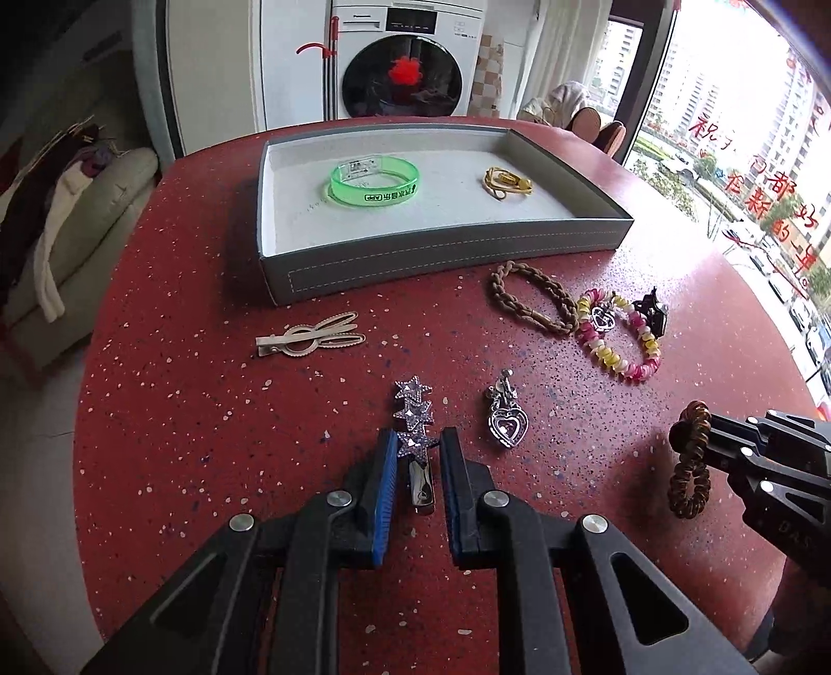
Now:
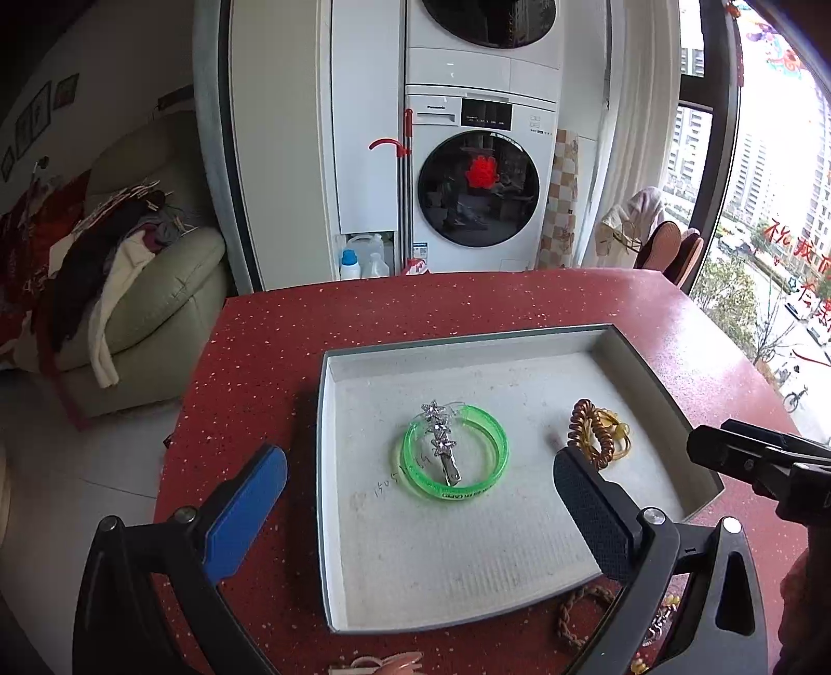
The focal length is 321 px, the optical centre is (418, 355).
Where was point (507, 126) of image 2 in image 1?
[431, 30]
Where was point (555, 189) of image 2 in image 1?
[478, 87]
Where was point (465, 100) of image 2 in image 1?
[391, 9]
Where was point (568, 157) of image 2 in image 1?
[492, 59]
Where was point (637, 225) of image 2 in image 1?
[558, 113]
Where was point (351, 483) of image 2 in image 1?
[287, 210]
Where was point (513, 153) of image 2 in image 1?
[436, 54]
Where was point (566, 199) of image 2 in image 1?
[490, 96]
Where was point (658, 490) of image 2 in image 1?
hidden
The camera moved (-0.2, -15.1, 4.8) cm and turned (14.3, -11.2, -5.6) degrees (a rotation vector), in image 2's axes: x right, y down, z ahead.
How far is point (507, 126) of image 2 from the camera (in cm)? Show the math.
Same point in image 1: (431, 30)
Lens distortion: too large to triangulate
Estimated depth ≈ 93.5 cm
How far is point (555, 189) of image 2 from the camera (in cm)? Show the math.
Same point in image 1: (478, 87)
Lens distortion: too large to triangulate
Estimated depth ≈ 117.4 cm
